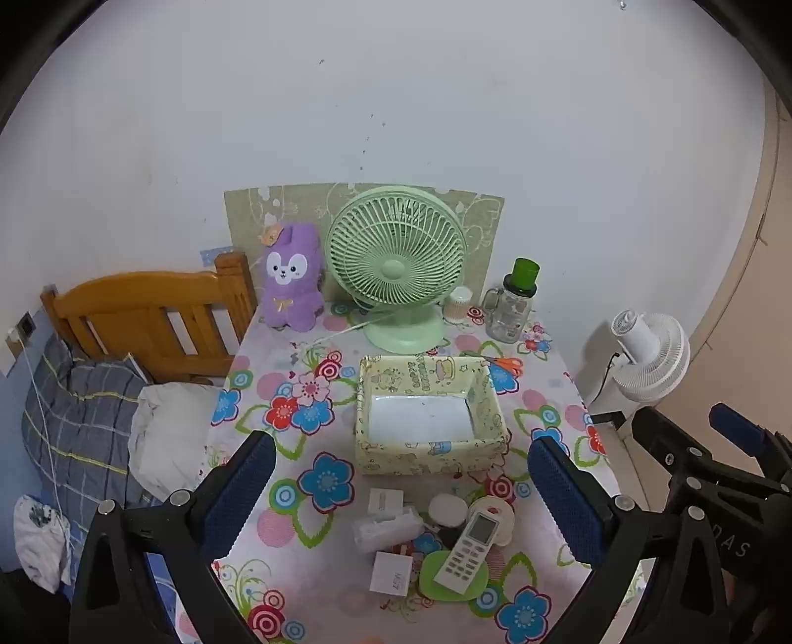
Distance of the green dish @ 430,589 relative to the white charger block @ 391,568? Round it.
That's roughly 6 centimeters.
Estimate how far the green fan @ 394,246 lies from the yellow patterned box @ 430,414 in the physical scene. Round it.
roughly 27 centimeters
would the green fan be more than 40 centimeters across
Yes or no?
no
